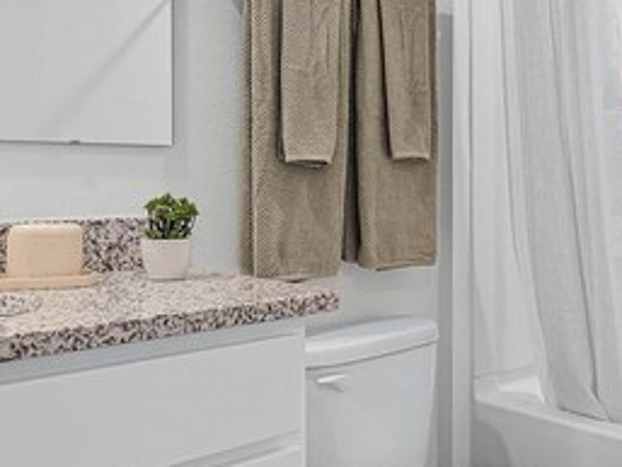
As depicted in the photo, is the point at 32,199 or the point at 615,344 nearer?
the point at 32,199

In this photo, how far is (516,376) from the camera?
2567 millimetres

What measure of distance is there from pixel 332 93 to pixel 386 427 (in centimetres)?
80

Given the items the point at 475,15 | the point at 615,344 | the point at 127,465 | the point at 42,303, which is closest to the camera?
the point at 127,465

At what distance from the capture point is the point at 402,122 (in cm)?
216

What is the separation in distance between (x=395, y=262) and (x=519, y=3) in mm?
771

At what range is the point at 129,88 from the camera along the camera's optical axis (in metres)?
1.82

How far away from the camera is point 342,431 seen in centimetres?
189

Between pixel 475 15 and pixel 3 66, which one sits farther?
pixel 475 15

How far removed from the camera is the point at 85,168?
1.80 metres

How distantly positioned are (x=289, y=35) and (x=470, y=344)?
1.08 meters

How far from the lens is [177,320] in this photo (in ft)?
4.07

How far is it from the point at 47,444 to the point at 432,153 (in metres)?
1.37

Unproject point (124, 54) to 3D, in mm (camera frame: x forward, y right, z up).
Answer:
(1815, -382, 380)

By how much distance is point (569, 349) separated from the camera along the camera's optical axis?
7.05 feet

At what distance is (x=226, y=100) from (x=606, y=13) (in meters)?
0.96

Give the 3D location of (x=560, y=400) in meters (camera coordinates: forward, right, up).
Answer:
(2.22, 0.67, -0.45)

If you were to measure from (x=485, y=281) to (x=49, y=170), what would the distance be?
1303 mm

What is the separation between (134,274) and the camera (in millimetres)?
1769

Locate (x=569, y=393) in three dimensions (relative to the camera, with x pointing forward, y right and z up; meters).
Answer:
(2.18, 0.69, -0.42)

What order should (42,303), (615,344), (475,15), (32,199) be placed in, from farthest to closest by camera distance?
(475,15) → (615,344) → (32,199) → (42,303)

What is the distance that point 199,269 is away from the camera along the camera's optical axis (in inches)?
76.5

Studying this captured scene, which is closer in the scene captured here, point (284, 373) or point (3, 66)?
point (284, 373)
